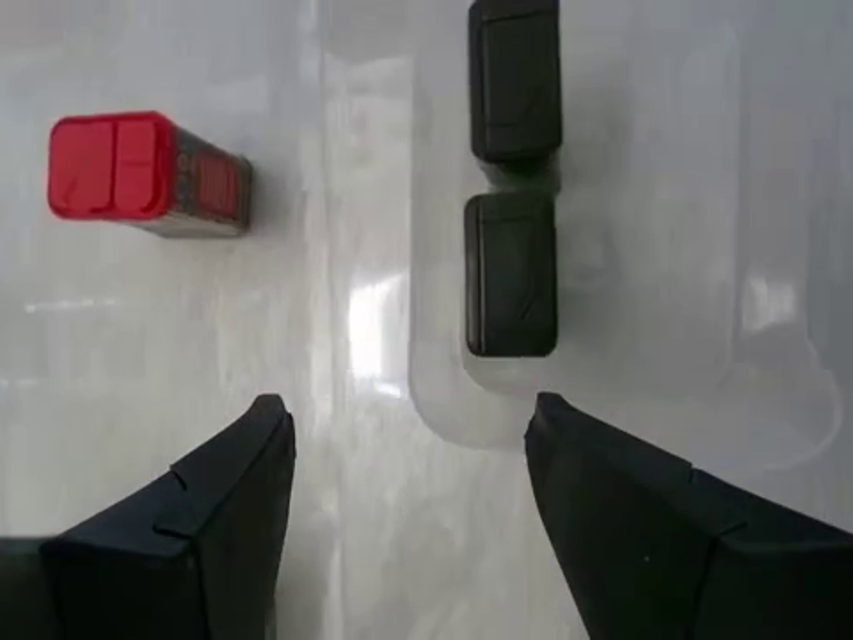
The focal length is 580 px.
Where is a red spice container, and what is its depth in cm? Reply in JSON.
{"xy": [139, 175], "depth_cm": 22.5}
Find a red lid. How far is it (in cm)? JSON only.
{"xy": [111, 150], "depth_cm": 22.7}
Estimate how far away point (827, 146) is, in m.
0.219
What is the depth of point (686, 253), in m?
0.236
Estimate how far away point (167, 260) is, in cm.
31.0
